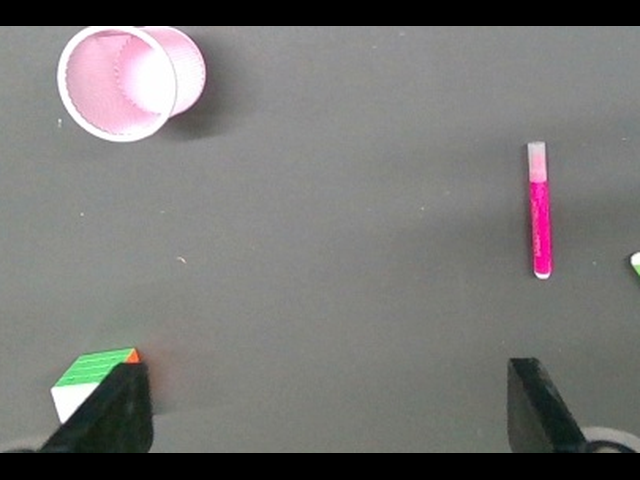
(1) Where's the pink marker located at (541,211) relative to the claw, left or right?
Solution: Right
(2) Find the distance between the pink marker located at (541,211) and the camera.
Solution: ~23 in
